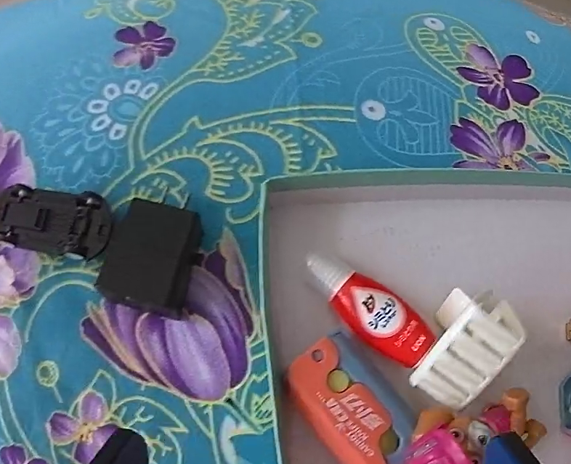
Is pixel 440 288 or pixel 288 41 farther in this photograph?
pixel 288 41

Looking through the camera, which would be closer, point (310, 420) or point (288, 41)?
point (310, 420)

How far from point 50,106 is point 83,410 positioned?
0.192 meters

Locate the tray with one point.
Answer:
(285,406)

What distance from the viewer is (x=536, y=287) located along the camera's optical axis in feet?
0.763

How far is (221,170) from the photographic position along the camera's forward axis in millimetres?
250

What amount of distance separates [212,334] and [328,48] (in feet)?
0.645

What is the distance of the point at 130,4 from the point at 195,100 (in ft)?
0.369

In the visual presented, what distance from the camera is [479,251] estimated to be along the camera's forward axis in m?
0.239

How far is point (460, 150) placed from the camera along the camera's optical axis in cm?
26.3

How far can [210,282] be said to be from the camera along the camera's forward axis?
0.231 m

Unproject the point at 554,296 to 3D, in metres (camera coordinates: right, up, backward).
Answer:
(0.161, -0.034, -0.231)

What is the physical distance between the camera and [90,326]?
217 mm

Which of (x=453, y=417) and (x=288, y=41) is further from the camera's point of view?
(x=288, y=41)

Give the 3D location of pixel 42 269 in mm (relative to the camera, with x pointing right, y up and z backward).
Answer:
(-137, -16, -225)

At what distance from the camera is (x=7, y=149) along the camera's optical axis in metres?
0.248

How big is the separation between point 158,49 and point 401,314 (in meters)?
0.225

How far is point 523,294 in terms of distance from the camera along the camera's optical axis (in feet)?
0.757

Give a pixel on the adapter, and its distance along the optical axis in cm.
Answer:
(149, 261), 20.5 cm
